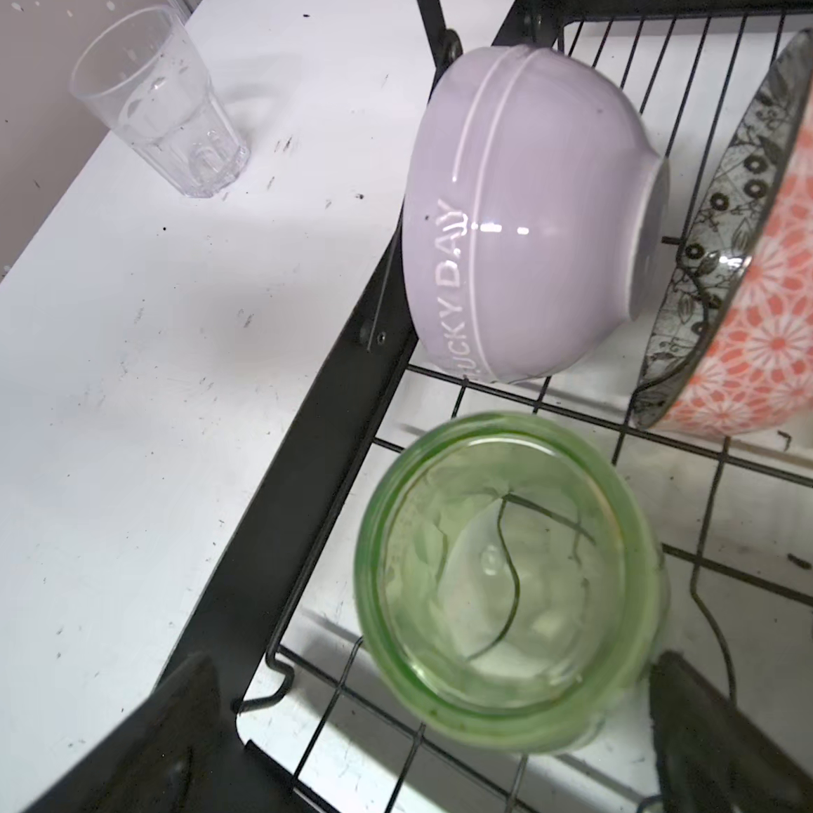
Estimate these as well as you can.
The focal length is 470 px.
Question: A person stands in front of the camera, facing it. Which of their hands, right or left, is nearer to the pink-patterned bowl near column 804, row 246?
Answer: left

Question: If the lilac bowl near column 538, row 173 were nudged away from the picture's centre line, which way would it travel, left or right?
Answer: right

